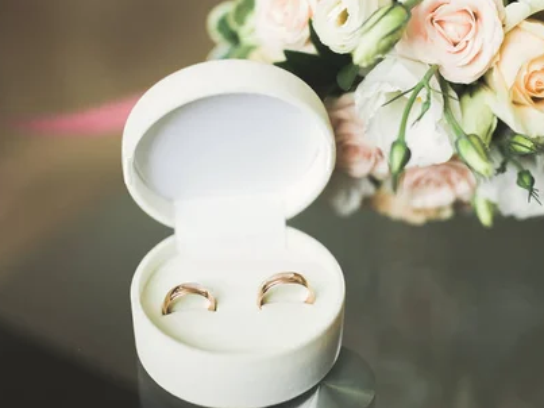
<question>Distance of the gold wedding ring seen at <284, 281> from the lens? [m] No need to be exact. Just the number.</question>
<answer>0.55</answer>
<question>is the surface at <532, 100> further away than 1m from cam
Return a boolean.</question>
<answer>false</answer>
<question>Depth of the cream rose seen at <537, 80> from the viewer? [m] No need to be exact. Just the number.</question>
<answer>0.54</answer>
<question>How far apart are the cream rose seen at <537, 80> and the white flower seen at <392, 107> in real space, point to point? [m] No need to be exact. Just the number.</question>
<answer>0.06</answer>
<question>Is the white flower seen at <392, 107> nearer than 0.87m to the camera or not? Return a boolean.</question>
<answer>true</answer>
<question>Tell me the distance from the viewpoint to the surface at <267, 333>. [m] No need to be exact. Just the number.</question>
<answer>0.54</answer>
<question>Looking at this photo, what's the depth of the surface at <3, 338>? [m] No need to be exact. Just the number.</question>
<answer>0.59</answer>
